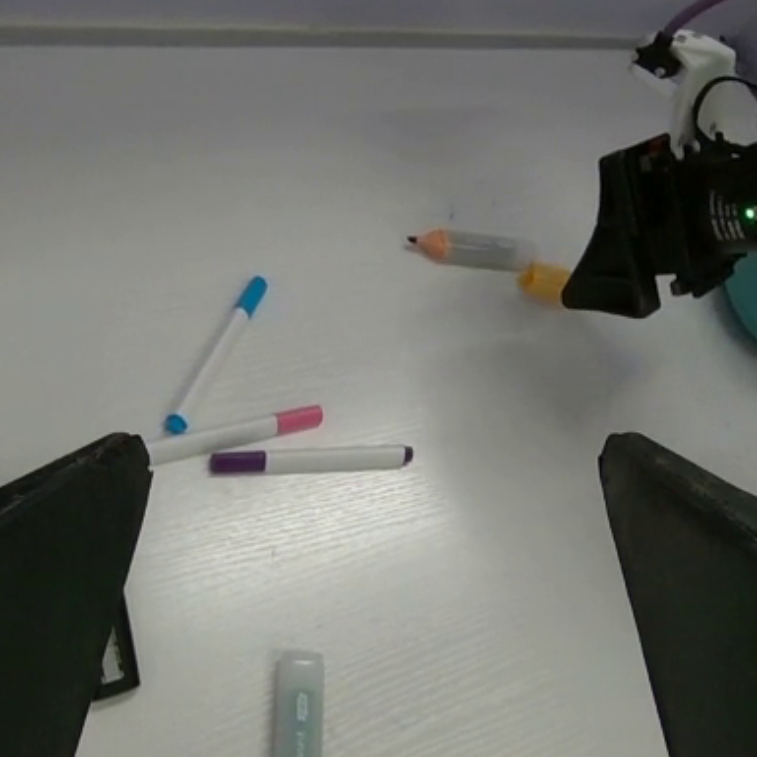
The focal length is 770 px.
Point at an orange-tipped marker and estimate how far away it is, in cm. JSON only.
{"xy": [461, 248], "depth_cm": 57.7}
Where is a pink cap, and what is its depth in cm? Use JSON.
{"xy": [303, 419], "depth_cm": 46.3}
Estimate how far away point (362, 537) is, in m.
0.44
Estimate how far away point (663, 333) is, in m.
0.61
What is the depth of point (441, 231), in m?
0.58
